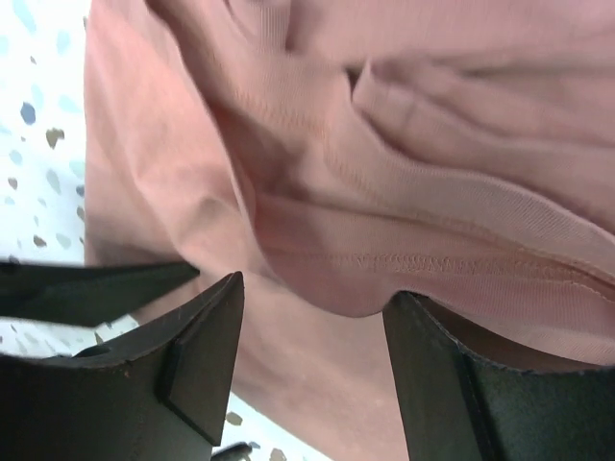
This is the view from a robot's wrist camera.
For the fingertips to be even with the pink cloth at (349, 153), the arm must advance 1.5 centimetres.
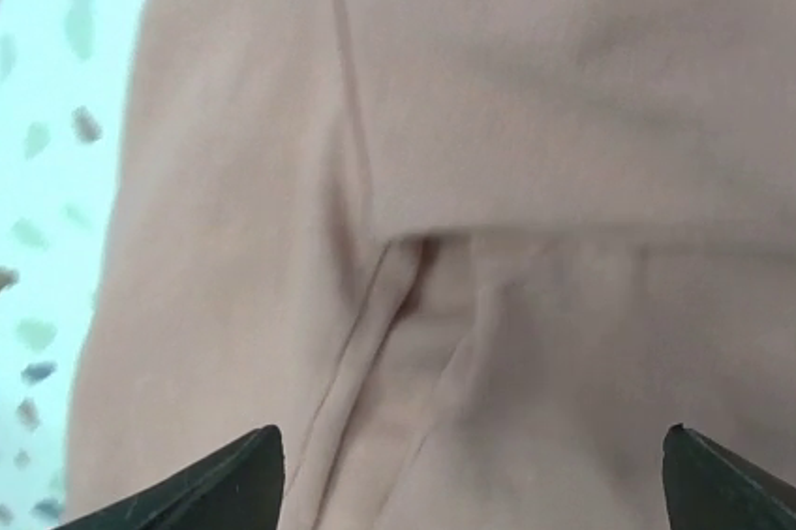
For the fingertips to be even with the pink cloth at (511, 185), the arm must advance 6.3 centimetres.
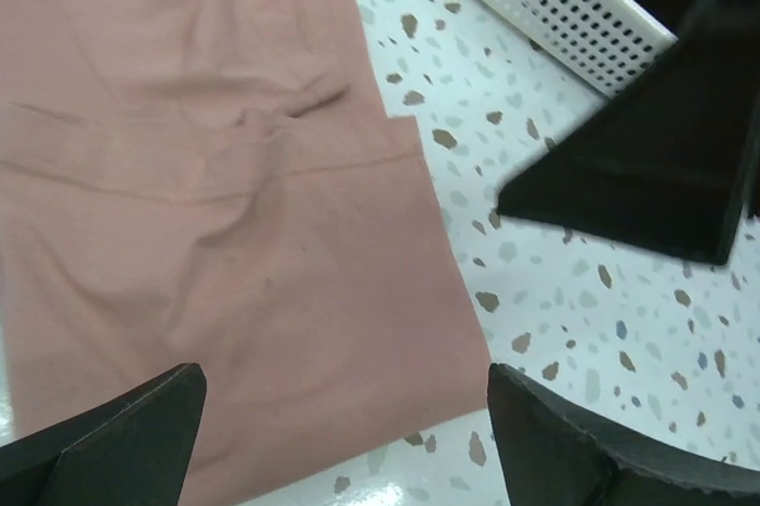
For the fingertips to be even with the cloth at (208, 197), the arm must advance 14.5 centimetres.
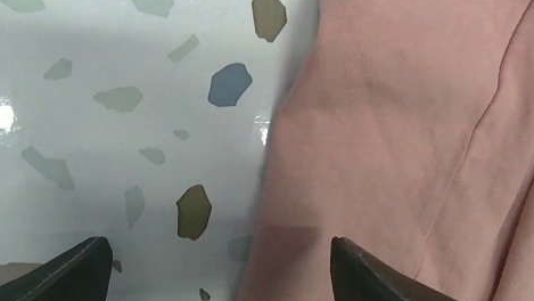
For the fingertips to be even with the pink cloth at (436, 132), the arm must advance 4.1 centimetres.
